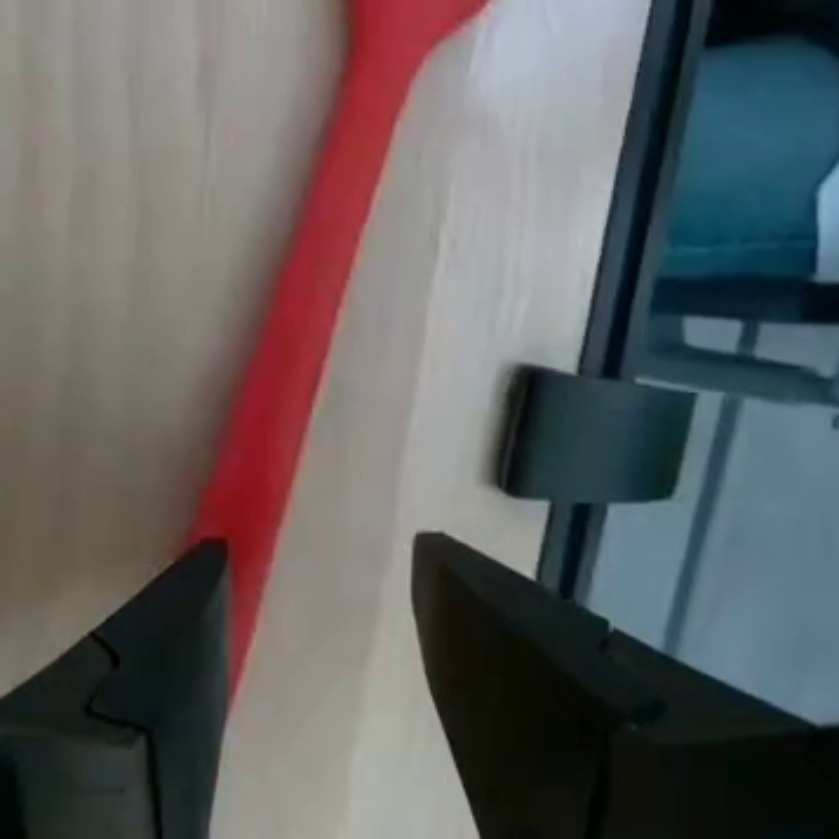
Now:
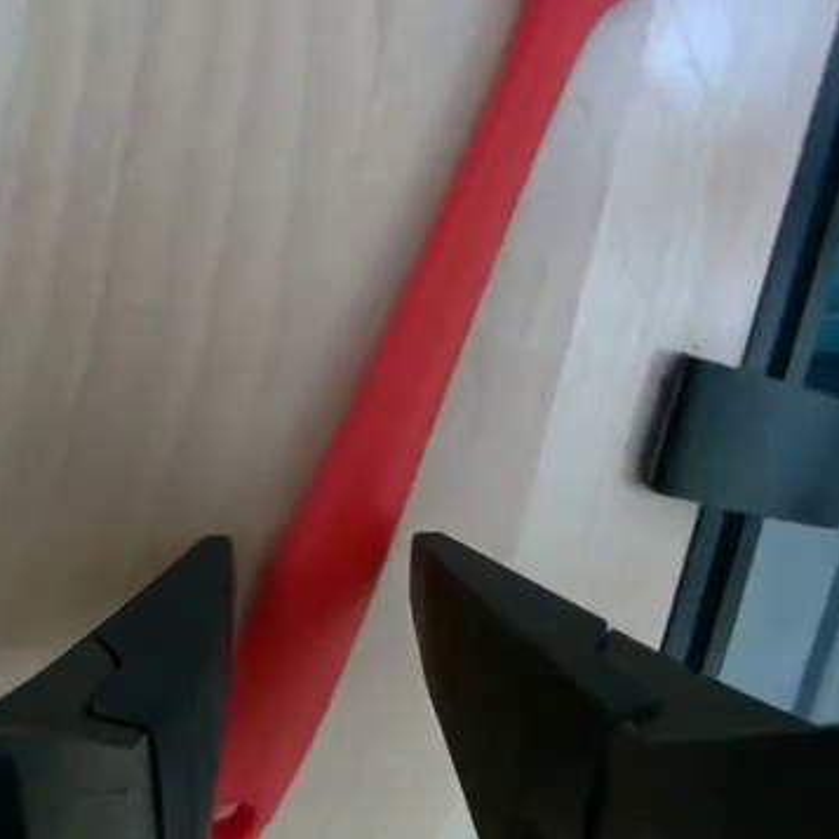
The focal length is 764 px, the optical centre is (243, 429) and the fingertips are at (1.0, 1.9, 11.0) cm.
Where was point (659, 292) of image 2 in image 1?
[500, 304]
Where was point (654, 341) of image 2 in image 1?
[498, 353]
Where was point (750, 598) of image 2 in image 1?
[599, 580]
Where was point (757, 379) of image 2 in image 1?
[594, 384]
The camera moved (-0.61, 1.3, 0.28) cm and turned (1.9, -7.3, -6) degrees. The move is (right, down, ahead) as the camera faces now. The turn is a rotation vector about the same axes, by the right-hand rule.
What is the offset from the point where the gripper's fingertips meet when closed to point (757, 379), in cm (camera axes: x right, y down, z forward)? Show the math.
Same point in image 1: (594, 384)
Lens distortion: small
Corrected for the turn = (594, 384) rotated by (-1.9, 7.3, 6) degrees = (721, 452)
Parallax in y = 452 − 379 = 73 px
Pixels from centre = 452 − 429 = 23 px
Depth = (focal length × move down − pixels from centre × move ahead) ÷ parallax = (764 × 1.3 − 23 × 0.28) ÷ 73 = (993.2 − 6.44) ÷ 73 = 986.76 ÷ 73 = 13.5 cm
Right of the camera = (x − centre x) × depth ÷ focal length = (757 − 243) × 13.5 ÷ 764 = 9.1 cm
Down from the camera = (y − centre y) × depth ÷ focal length = (379 − 429) × 13.5 ÷ 764 = -0.9 cm
Offset = (right, down, depth) − fingertips = (9.1, -0.9, 13.5) − (1.0, 1.9, 11.0) = (8.1, -2.8, 2.5) cm
Is that point where the fingertips would close? no
